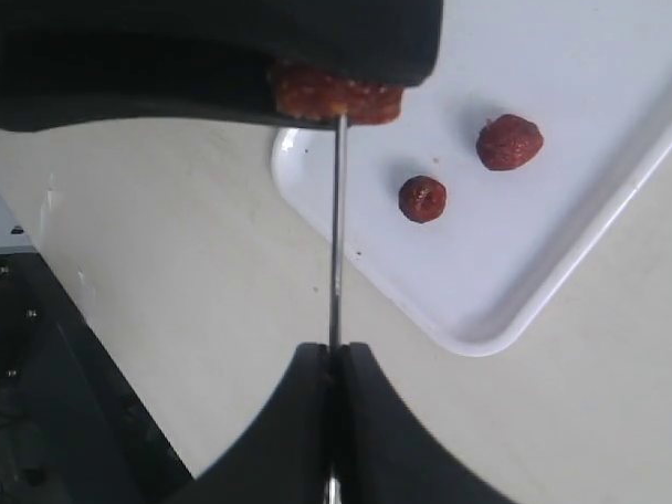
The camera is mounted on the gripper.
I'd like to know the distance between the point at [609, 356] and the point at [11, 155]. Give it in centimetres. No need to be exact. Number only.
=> 62
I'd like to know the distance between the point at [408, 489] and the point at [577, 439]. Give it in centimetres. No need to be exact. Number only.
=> 22
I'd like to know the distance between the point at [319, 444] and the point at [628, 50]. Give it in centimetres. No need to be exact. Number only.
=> 24
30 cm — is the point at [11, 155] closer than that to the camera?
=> No.
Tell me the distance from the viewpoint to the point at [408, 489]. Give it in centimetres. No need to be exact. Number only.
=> 7
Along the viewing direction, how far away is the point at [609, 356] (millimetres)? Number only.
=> 247
